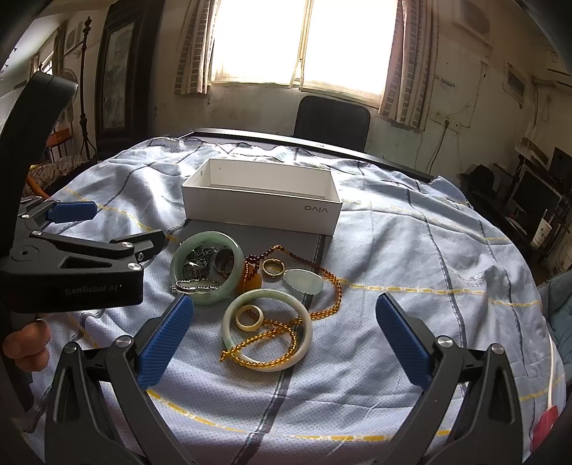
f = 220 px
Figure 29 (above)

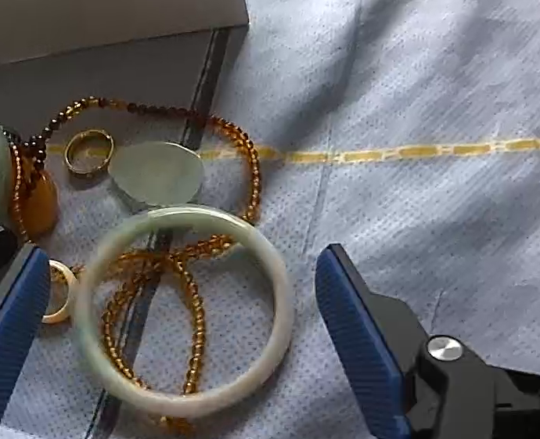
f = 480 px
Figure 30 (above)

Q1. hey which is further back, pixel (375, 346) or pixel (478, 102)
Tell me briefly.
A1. Pixel (478, 102), I'd say.

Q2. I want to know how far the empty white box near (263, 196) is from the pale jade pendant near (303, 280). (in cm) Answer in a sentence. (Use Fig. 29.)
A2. It's about 9.8 cm.

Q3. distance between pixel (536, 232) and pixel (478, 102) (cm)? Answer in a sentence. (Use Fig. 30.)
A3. I'd say 5.6 cm.

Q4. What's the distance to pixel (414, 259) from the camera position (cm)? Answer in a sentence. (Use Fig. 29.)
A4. I'd say 23.2 cm.

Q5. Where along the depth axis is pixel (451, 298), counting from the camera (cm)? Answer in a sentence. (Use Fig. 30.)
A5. I'd estimate 14.4 cm.

